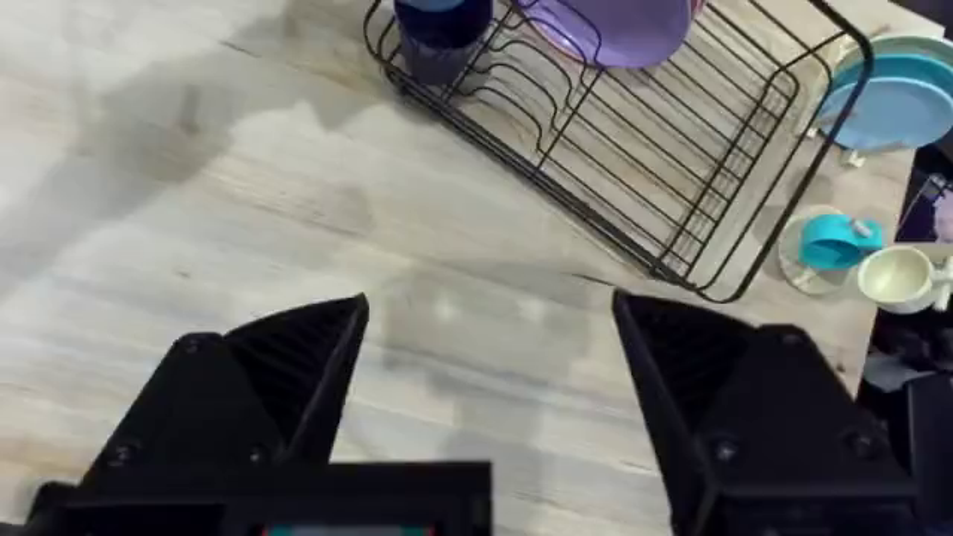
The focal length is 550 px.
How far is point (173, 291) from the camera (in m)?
0.483
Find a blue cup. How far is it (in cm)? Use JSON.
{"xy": [842, 238], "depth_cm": 51.2}
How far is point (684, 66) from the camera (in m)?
0.581
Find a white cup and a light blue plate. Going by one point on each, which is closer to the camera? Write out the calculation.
White cup: pixel (901, 282), depth ~ 48.7 cm
Light blue plate: pixel (901, 113), depth ~ 53.6 cm
Comparison: 48.7 < 53.6
Closer to the camera: white cup
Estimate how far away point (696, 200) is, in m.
0.576
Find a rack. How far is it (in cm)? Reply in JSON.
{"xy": [657, 148], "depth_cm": 57.1}
